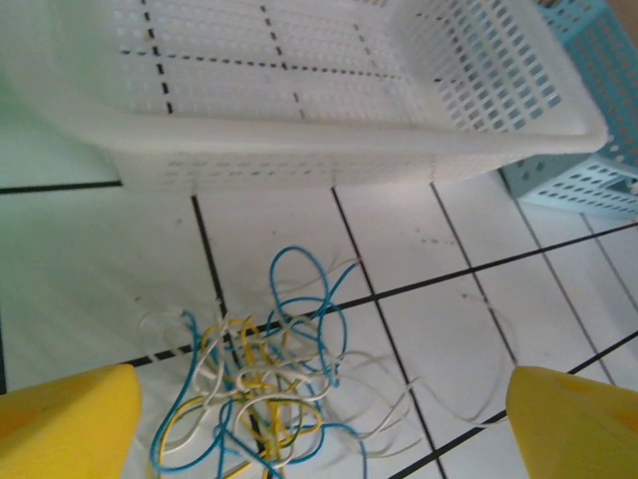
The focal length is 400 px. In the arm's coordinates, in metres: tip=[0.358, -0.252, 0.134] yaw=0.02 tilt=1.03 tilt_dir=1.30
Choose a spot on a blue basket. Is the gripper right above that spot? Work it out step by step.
Blue basket: pixel (596, 184)
Going straight down, the gripper lands at: (211, 422)
Offset right in the picture ~ 0.303 m
Offset up in the picture ~ 0.199 m
Picture right, in the arm's axes = (cos(yaw), sin(yaw)) = (cos(0.02), sin(0.02)) = (1.000, 0.020)
Picture up, in the arm's axes = (-sin(yaw), cos(yaw)) = (-0.020, 1.000)
Move = offset right * picture right + offset up * picture up = 0.303 * (1.000, 0.020) + 0.199 * (-0.020, 1.000) = (0.299, 0.205) m
Target = tip + move = (0.358, -0.252) + (0.299, 0.205) = (0.657, -0.047) m
Distance to move = sqrt(0.299**2 + 0.205**2) = 0.363 m
Lined up (within 0.02 m)? 0.363 >= 0.02, so no
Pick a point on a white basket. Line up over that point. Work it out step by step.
White basket: pixel (200, 94)
Going straight down, the gripper lands at: (211, 422)
Offset right in the picture ~ -0.036 m
Offset up in the picture ~ 0.204 m
Picture right, in the arm's axes = (cos(yaw), sin(yaw)) = (cos(0.02), sin(0.02)) = (1.000, 0.020)
Picture up, in the arm's axes = (-sin(yaw), cos(yaw)) = (-0.020, 1.000)
Move = offset right * picture right + offset up * picture up = -0.036 * (1.000, 0.020) + 0.204 * (-0.020, 1.000) = (-0.040, 0.203) m
Target = tip + move = (0.358, -0.252) + (-0.040, 0.203) = (0.318, -0.049) m
Distance to move = sqrt((-0.040)**2 + 0.203**2) = 0.207 m
Lined up already (within 0.02 m)? 0.207 >= 0.02, so no
